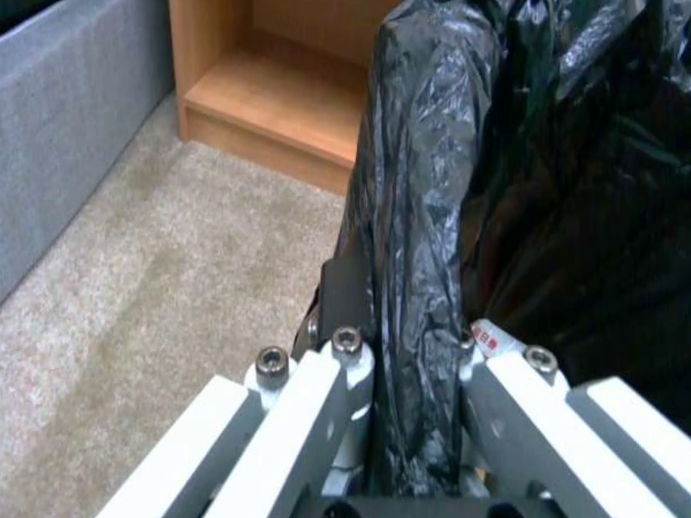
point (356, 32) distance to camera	0.813 m.
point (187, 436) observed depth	0.074 m.
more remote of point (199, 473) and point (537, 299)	Point (537, 299).
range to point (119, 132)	0.583 m.
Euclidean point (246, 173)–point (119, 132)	0.202 m.
